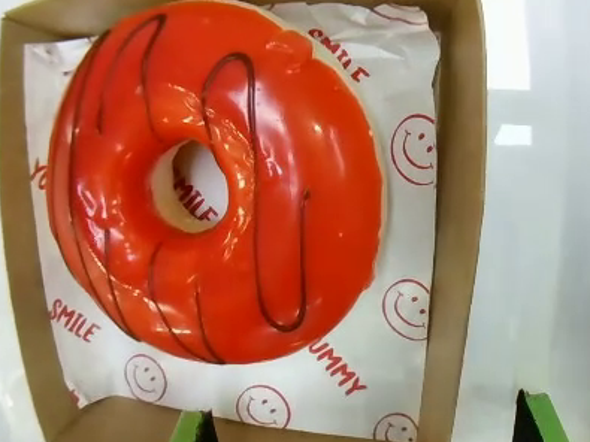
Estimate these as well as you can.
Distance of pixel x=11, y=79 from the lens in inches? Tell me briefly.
Pixel x=11, y=79 is at a depth of 5.6in.
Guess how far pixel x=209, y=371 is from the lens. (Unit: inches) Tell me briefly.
Looking through the camera, pixel x=209, y=371 is about 6.7in away.
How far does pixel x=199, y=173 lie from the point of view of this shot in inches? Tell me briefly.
The picture puts pixel x=199, y=173 at a depth of 6.1in.
